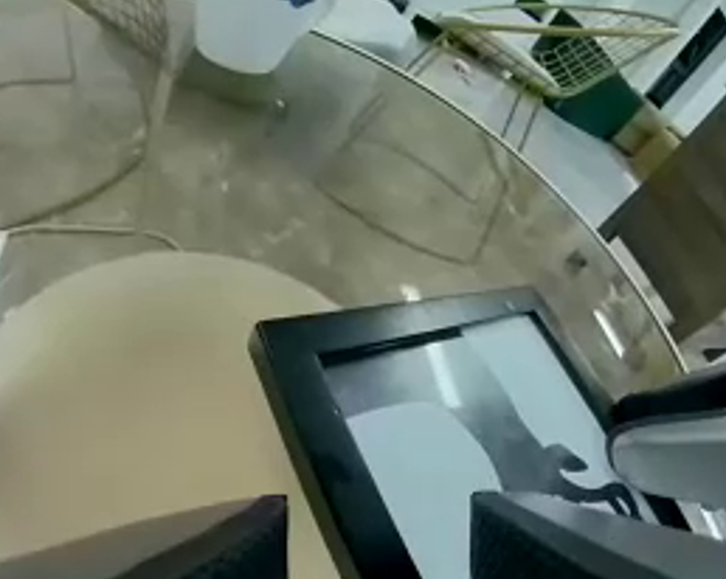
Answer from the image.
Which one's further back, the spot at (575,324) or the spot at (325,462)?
spot at (575,324)
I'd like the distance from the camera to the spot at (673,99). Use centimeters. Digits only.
385.5
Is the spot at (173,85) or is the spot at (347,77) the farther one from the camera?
spot at (347,77)
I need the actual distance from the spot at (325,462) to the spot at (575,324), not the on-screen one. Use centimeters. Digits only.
31.5
